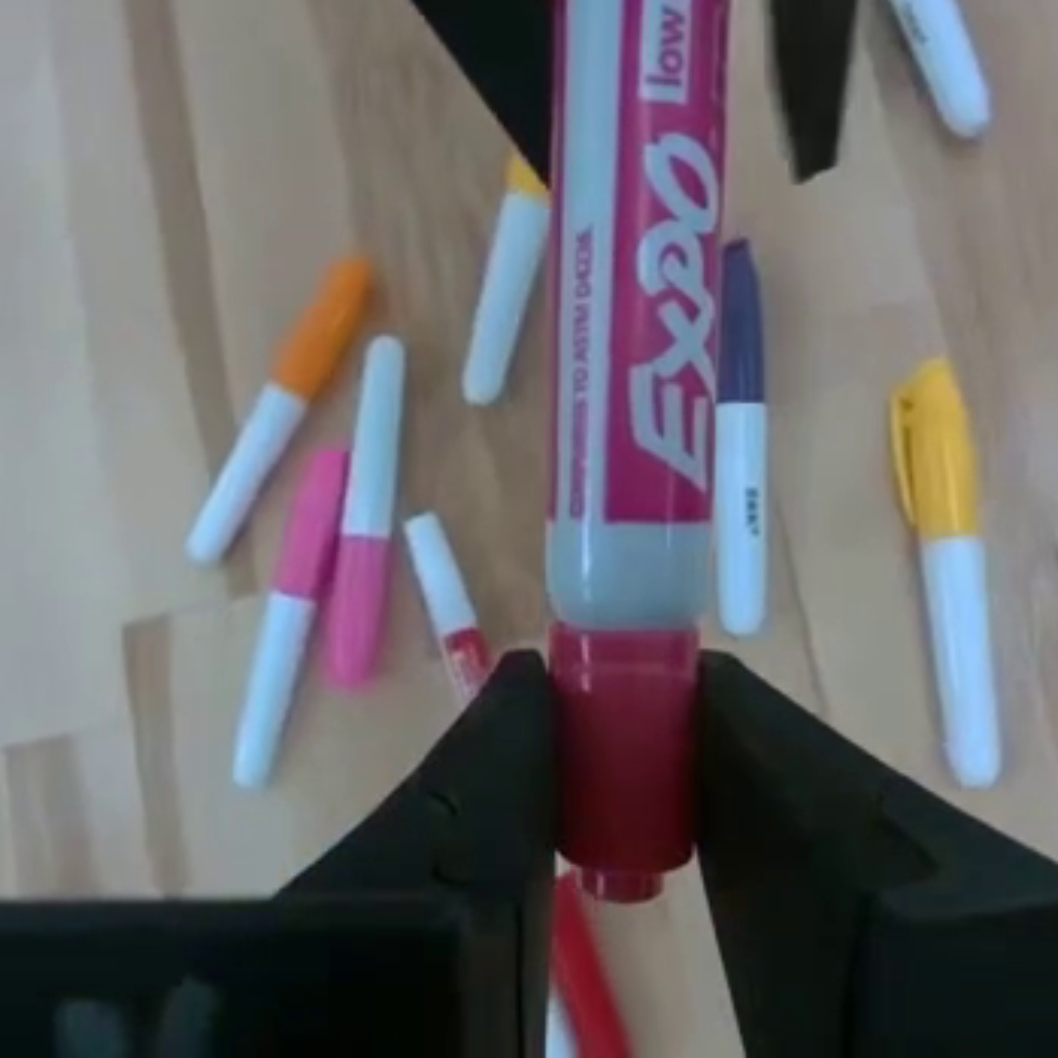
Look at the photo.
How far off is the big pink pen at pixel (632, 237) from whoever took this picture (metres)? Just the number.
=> 0.092
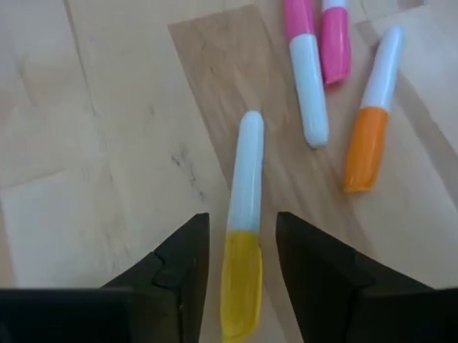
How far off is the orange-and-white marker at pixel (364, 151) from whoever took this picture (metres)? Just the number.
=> 0.126
